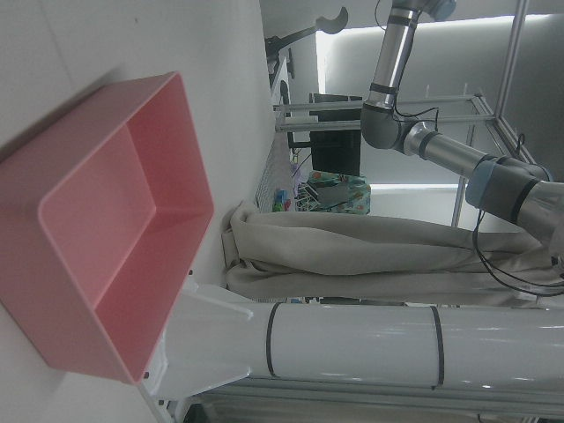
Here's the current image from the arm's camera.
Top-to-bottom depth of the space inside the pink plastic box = 98 mm
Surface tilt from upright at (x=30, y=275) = 4°
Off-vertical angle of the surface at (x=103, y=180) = 89°
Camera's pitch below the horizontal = 10°
